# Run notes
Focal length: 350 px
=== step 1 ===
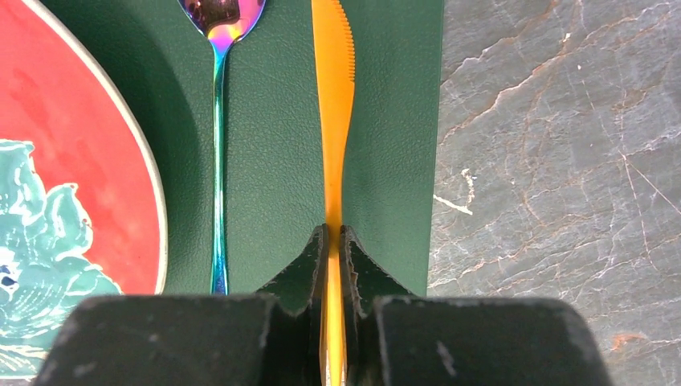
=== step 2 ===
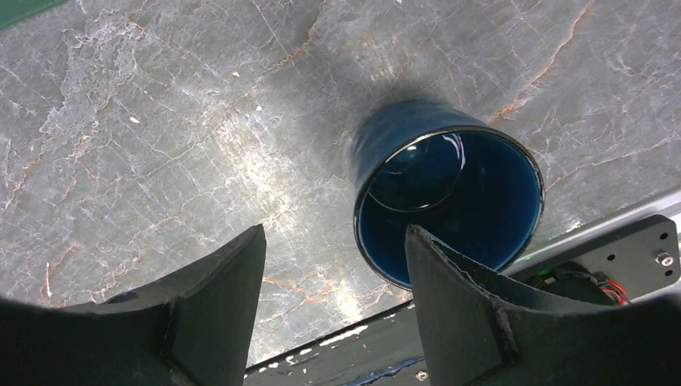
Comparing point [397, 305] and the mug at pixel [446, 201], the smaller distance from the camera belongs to the mug at pixel [446, 201].
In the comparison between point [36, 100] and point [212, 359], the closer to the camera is point [212, 359].
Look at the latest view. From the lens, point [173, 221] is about 25.1cm away.
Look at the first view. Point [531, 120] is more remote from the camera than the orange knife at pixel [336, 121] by 2.7cm.
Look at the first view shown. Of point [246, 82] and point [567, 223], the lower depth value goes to point [246, 82].
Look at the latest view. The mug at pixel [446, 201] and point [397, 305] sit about 10.9cm from each other.
